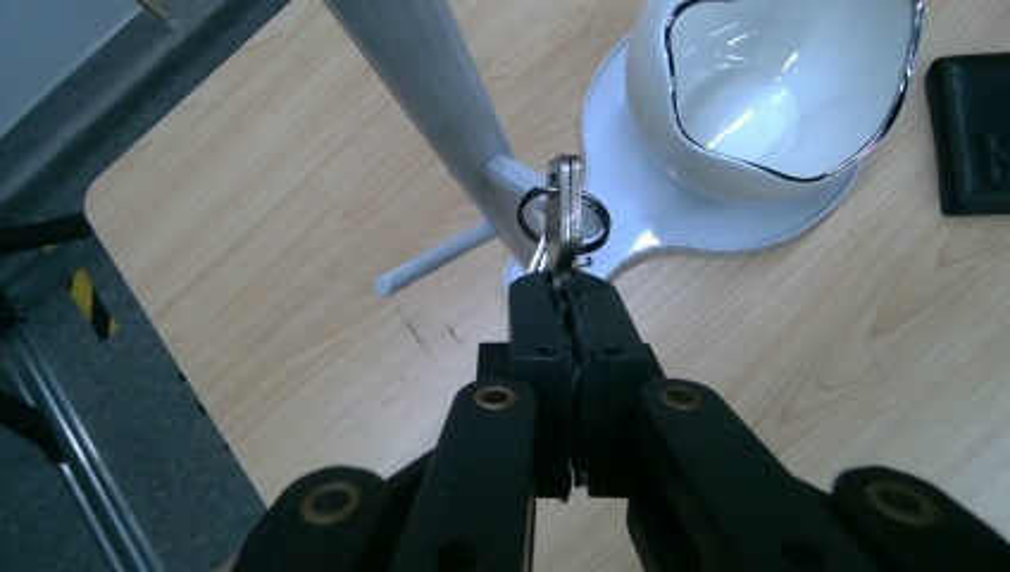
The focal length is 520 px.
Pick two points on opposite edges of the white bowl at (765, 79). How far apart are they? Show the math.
True span ~ 12.8 cm
Edge pixels: (630, 100), (901, 100)
Span in the image = 901 - 630 = 271 px
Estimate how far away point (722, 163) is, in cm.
24.1
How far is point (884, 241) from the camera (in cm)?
29.7
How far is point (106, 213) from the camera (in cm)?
40.2
